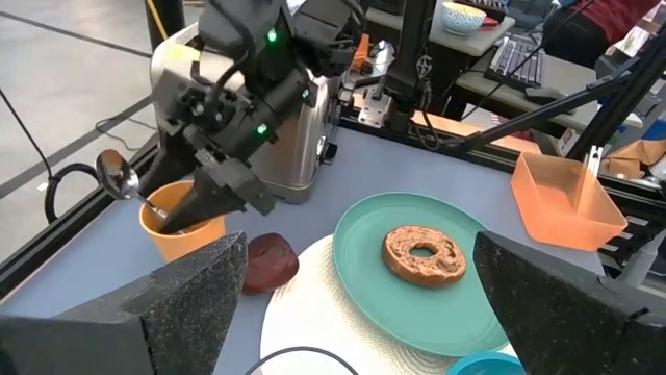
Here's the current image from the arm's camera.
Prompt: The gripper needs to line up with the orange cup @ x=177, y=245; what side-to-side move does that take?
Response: 16.2 cm to the left

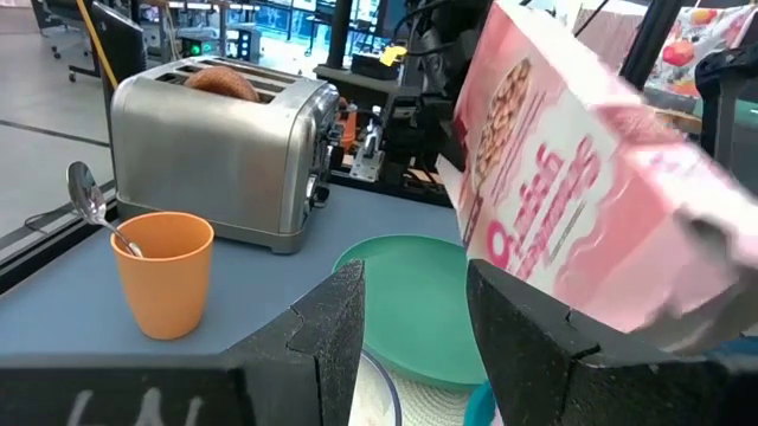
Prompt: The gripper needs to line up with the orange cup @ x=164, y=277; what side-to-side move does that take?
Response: 19.2 cm to the left

